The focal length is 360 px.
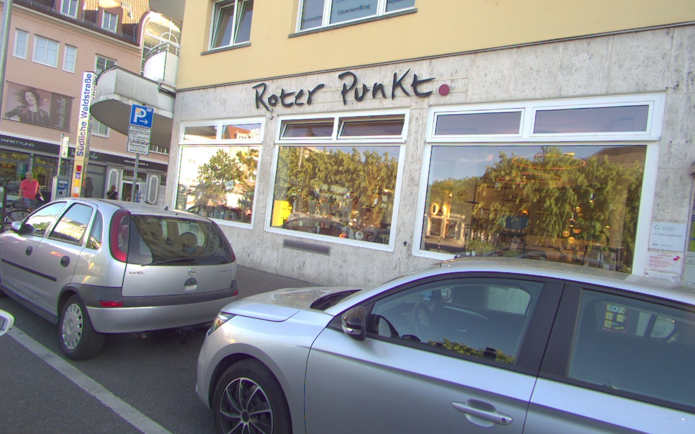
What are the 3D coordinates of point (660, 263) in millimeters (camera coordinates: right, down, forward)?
(4099, 462, 4702)

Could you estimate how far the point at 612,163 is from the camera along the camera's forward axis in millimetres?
9838

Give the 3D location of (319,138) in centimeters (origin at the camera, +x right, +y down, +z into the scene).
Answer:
(-63, -182, 765)

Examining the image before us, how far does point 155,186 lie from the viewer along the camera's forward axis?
83.9 ft

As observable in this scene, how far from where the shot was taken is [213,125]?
9.39m

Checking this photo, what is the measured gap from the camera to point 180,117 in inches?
396

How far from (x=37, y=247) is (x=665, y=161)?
7568mm

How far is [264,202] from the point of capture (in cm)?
831

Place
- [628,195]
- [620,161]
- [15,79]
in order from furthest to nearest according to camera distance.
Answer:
1. [15,79]
2. [620,161]
3. [628,195]

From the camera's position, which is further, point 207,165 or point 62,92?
point 62,92

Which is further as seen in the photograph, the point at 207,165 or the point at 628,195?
the point at 207,165

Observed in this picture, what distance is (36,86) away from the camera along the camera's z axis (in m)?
21.3

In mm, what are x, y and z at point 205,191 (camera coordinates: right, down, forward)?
(-4083, -961, 10177)

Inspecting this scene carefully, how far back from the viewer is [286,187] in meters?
8.66

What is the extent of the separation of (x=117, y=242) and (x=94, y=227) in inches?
13.6

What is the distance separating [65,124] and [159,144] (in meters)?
12.0

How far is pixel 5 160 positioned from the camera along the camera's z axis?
68.8 feet

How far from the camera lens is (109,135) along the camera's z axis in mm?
23783

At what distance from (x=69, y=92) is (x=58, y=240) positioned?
24994 millimetres

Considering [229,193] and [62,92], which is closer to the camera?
[229,193]

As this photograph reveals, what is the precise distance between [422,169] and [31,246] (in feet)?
18.1

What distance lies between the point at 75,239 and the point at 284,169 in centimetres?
516

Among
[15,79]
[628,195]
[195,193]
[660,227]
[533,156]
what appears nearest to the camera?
[660,227]
